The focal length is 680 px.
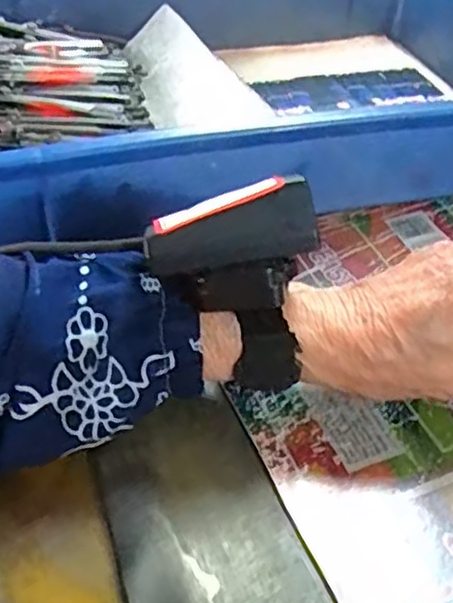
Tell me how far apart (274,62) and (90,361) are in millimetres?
432

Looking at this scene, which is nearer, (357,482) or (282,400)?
(357,482)

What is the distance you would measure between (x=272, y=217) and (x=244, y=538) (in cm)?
12.8

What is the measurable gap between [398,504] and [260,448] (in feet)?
0.21

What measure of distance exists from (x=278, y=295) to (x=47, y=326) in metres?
0.09

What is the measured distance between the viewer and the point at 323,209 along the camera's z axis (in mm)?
432

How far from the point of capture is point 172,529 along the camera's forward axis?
0.896 feet

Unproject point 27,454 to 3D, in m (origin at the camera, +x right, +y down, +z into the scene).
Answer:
(-0.079, 0.061, 0.278)

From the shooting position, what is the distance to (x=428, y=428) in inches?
12.44

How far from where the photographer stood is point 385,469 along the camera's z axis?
301mm

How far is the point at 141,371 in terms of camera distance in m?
0.27

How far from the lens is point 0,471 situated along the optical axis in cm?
28.5

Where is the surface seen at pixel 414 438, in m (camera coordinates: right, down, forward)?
(0.087, 0.063, 0.312)

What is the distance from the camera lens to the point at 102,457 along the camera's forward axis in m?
0.29

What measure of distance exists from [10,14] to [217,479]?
411 mm

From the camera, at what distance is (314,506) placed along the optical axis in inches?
11.30

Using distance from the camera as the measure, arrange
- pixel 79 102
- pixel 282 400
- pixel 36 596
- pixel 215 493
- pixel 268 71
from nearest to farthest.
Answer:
pixel 36 596, pixel 215 493, pixel 282 400, pixel 79 102, pixel 268 71

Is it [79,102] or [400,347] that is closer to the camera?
[400,347]

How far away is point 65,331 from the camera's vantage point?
0.26m

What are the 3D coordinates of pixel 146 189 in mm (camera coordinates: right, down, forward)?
(-45, -64, 387)

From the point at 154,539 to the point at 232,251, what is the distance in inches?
4.55

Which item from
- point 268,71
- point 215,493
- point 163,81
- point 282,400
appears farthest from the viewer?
point 268,71

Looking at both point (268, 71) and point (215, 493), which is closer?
point (215, 493)
